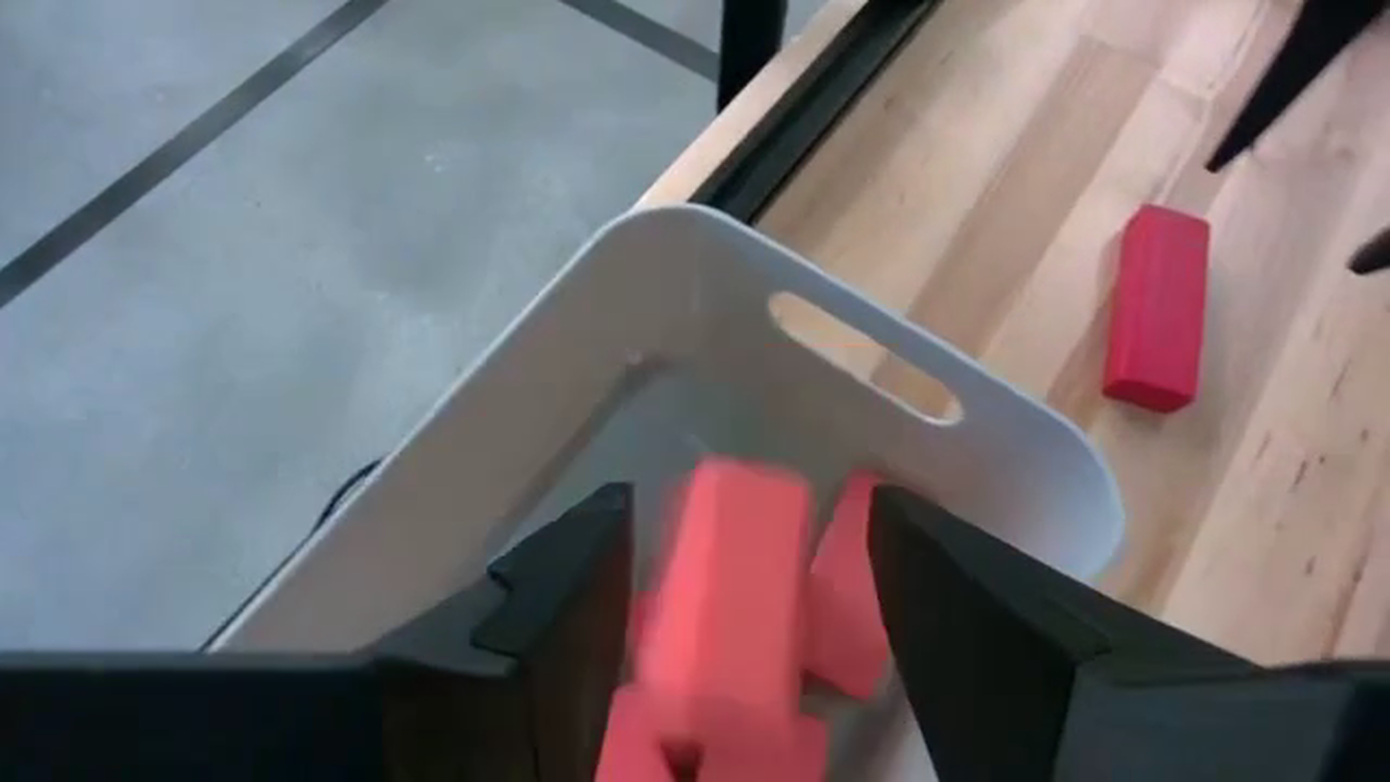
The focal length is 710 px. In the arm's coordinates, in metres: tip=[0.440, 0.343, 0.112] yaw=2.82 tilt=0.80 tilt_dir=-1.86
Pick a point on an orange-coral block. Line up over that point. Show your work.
Orange-coral block: pixel (728, 576)
Spot straight below the gripper: (749, 605)
Error right in the image ≈ -0.006 m
Error up in the image ≈ 0.008 m
Image right, in the arm's axes = (cos(yaw), sin(yaw)) = (cos(2.82), sin(2.82)) = (-0.949, 0.316)
Image up, in the arm's axes = (-sin(yaw), cos(yaw)) = (-0.316, -0.949)
Move = error right * image right + error up * image up = -0.006 * (-0.949, 0.316) + 0.008 * (-0.316, -0.949) = (0.003, -0.009) m
New position = tip + move = (0.440, 0.343) + (0.003, -0.009) = (0.443, 0.334) m
Length of the move = sqrt(0.003^2 + (-0.009)^2) = 0.009 m
Lined up before the move (within 0.02 m)? 0.009 < 0.02, so yes
